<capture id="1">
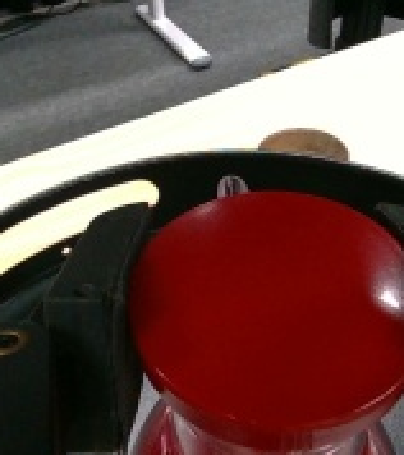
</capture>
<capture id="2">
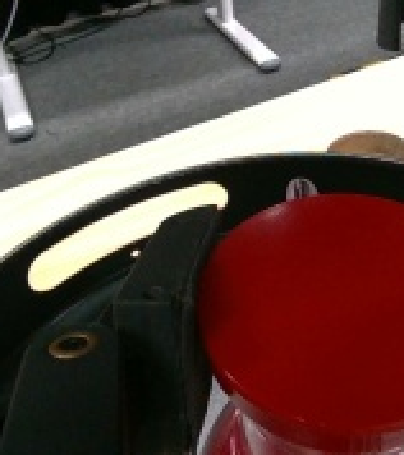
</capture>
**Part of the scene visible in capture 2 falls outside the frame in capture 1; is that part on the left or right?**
left

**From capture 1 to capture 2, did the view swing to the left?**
yes

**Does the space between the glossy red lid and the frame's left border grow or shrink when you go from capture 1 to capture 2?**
grow

